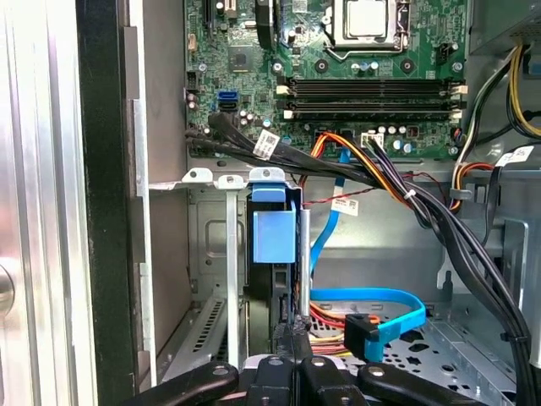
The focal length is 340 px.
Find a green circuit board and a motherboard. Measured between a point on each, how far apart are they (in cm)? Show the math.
Green circuit board: pixel (436, 20), depth ~ 28.6 cm
Motherboard: pixel (359, 69), depth ~ 29.0 cm
Difference across the image ~ 7.8 cm
Depth difference = 29.0 - 28.6 = 0.4 cm
Straight-line distance = sqrt(difference across the image**2 + depth difference**2) = sqrt(7.8**2 + 0.4**2) = 7.8 cm
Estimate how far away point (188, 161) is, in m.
0.310
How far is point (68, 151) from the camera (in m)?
0.325
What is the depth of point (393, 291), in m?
0.202
